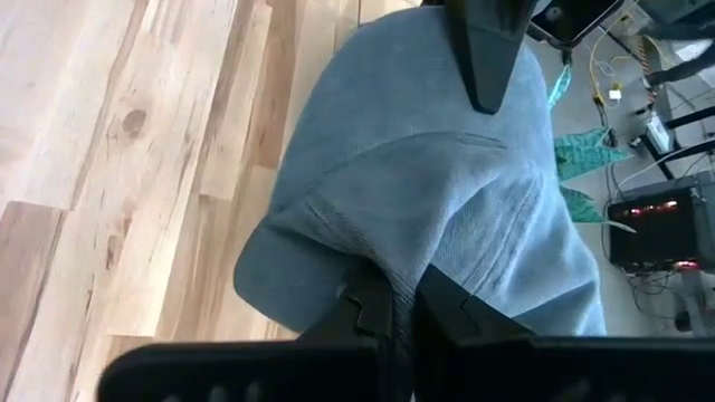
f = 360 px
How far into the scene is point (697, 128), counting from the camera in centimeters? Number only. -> 333.0
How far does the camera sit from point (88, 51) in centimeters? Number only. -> 36.6
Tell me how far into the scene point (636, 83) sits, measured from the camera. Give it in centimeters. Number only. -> 345.4
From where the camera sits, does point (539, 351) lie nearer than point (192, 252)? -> yes
